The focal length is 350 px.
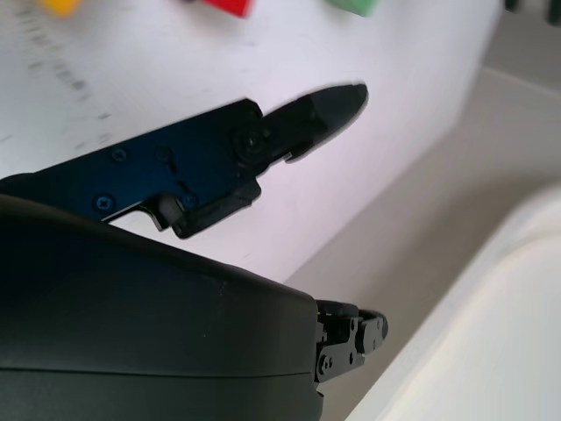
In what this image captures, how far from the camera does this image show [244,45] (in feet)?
1.094

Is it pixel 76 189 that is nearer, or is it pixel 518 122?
pixel 76 189

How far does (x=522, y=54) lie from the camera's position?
1023 millimetres

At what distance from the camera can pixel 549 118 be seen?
0.987 m

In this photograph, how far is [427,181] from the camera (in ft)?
3.195

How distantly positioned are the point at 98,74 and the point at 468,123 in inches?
41.71

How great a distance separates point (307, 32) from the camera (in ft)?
1.257

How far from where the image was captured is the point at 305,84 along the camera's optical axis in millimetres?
436

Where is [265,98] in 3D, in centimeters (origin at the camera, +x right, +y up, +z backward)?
(-2.6, 13.0, -39.8)

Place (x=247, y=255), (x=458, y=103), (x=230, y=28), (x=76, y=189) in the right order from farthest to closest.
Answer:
(x=458, y=103), (x=247, y=255), (x=230, y=28), (x=76, y=189)

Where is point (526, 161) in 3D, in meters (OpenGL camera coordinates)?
(0.666, 0.137, -0.952)

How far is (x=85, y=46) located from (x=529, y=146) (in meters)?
1.106

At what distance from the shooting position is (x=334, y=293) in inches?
34.32

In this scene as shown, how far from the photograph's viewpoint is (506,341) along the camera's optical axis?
0.767 m

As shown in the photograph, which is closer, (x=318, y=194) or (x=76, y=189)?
(x=76, y=189)

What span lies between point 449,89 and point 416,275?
0.465 meters

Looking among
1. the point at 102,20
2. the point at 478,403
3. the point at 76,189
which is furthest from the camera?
the point at 478,403

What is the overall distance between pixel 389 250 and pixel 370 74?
1.700 feet

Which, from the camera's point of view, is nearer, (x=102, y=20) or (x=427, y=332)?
(x=102, y=20)

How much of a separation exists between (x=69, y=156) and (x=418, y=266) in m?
0.824

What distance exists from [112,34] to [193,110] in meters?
0.100

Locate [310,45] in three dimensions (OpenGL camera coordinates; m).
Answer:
(0.027, 0.193, -0.400)

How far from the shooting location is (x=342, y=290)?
87.8 cm
